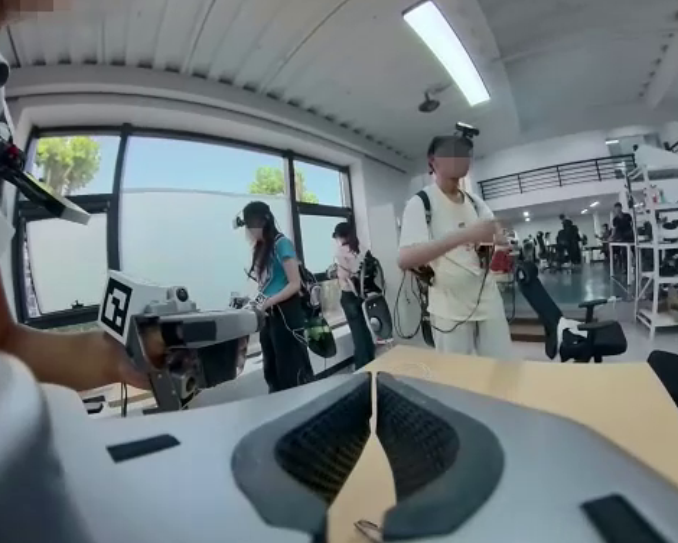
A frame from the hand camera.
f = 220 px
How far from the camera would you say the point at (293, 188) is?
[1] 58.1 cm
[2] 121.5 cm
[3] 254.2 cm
3
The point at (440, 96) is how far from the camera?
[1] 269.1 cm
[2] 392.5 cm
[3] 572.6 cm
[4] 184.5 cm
4
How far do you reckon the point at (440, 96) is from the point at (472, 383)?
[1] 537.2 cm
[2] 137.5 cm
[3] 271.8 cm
3
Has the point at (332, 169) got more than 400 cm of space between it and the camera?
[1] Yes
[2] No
2
